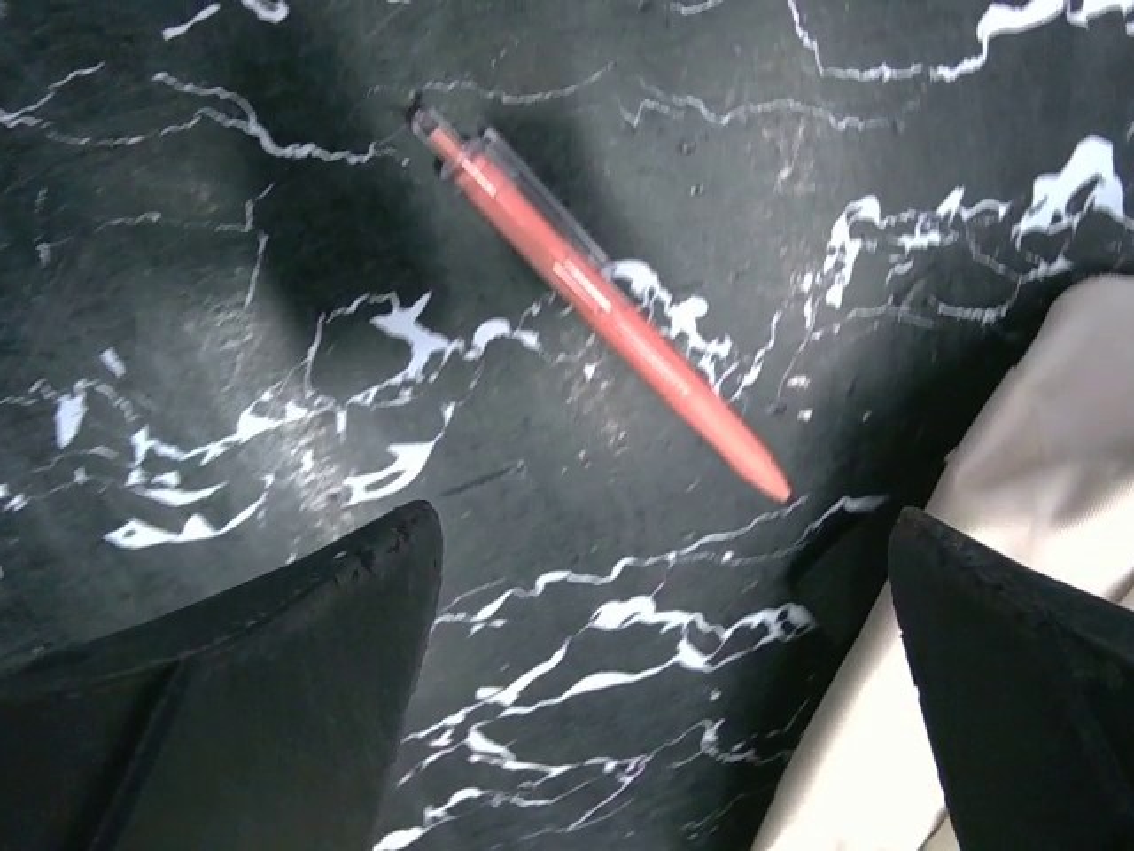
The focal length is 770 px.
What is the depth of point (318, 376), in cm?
18.4
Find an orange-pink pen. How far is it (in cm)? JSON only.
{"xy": [497, 181], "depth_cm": 17.2}
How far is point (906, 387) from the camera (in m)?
0.246
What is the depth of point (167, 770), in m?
0.069
